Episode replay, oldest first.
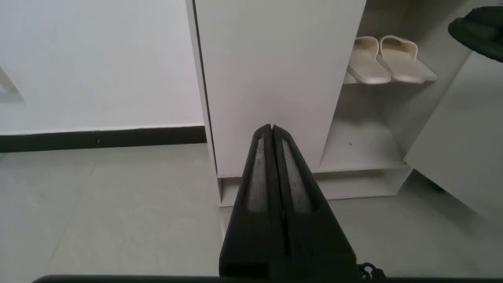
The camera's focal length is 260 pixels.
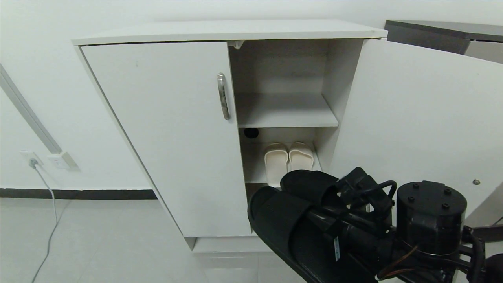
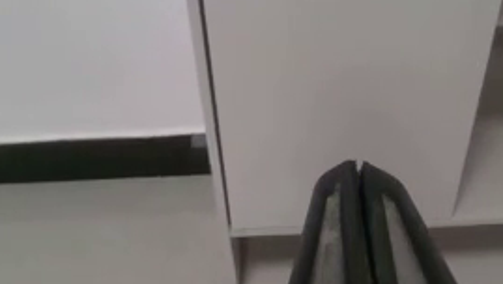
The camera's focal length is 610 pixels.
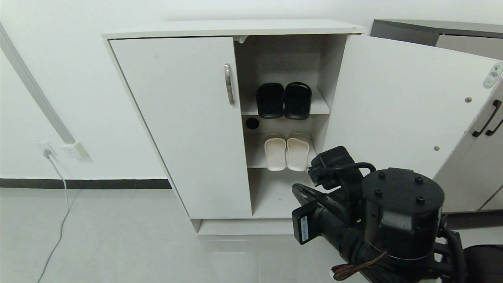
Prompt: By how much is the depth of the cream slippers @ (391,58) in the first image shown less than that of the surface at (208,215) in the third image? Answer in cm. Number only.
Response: 36.8

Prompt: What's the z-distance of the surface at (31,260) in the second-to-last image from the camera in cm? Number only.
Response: 97.3

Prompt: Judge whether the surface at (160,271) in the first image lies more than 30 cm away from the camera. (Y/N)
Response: Y

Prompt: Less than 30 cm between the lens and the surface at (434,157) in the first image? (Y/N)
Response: N

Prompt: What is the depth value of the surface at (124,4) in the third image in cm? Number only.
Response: 91.2

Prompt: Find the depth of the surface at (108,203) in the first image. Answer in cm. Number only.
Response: 83.8

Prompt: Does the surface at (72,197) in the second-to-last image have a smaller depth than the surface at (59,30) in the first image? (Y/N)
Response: N

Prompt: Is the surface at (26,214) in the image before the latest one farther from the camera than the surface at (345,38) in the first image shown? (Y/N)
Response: Y

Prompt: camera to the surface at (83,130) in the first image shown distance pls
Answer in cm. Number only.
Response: 93.8

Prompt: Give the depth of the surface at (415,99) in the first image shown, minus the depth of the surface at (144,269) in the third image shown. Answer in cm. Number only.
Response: -23.0

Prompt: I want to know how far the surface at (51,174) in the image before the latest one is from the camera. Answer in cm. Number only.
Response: 108.7

